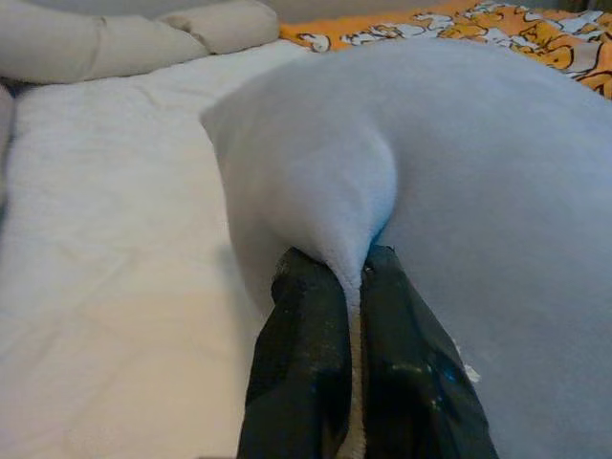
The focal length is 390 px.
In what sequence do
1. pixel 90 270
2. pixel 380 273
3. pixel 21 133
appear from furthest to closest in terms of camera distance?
pixel 21 133 > pixel 90 270 > pixel 380 273

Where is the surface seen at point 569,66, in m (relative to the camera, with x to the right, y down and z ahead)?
(0.499, -0.314, 0.743)

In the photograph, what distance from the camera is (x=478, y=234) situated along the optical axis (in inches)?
3.90

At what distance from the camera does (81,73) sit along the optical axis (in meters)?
0.88

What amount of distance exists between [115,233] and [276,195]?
422mm

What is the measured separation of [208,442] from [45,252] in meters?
0.30

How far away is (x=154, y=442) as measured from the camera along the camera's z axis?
0.28 meters

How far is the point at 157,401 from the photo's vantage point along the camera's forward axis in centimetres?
29.9

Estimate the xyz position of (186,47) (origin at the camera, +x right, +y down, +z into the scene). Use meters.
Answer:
(-0.307, -0.456, 0.966)

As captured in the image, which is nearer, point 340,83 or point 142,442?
point 340,83

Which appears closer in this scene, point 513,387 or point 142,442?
point 513,387

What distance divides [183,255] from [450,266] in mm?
373

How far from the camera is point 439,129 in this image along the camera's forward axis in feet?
0.39

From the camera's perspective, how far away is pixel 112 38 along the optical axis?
894mm

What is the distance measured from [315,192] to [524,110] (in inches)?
3.33

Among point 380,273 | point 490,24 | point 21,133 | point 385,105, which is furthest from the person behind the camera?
point 490,24

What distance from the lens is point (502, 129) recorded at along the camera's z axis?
0.12 metres

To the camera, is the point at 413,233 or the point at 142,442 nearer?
the point at 413,233

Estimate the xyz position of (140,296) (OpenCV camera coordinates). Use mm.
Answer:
(-166, 66, 380)

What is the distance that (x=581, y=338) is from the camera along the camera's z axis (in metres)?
0.08

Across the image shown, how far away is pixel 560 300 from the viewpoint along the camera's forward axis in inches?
3.38

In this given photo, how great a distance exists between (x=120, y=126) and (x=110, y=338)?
1.584 ft
